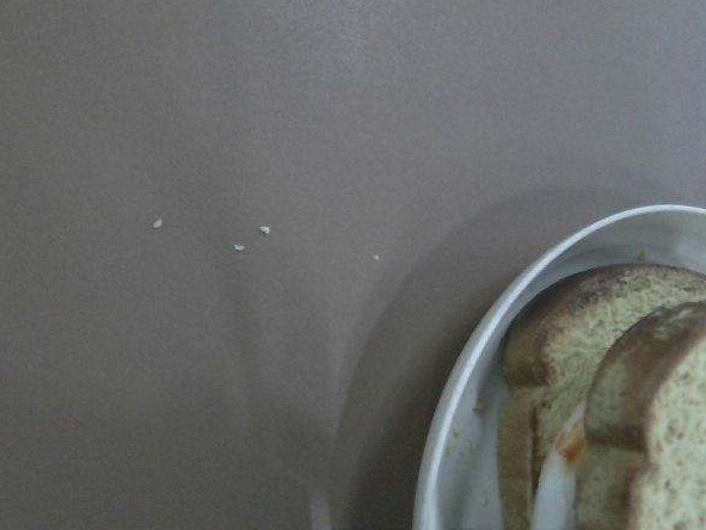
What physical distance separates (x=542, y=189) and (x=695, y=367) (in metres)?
0.083

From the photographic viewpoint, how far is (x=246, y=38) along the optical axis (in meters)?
0.158

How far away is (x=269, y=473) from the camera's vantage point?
0.510 feet

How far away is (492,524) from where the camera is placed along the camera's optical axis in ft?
0.552

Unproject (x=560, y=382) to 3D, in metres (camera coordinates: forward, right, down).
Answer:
(0.162, 0.061, 0.034)

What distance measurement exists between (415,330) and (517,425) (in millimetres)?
41

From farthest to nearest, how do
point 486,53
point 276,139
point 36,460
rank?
point 486,53, point 276,139, point 36,460

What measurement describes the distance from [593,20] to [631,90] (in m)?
0.031

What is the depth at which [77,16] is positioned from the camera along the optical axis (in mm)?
141

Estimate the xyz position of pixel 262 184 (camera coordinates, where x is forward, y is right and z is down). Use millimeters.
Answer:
(158, -26, -23)

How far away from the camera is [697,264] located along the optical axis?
20.3 cm

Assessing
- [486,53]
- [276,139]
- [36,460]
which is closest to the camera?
[36,460]

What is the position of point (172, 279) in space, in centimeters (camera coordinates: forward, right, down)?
(14.8, -4.8, 0.4)

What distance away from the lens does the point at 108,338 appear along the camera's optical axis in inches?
5.56

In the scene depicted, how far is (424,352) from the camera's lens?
17.6cm

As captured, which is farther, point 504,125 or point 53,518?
point 504,125

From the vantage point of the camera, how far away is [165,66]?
0.149 meters

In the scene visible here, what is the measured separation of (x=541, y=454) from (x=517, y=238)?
0.071m

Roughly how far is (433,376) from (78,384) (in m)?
0.101

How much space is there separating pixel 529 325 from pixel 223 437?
95 millimetres

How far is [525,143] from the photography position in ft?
0.637

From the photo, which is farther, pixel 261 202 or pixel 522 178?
pixel 522 178
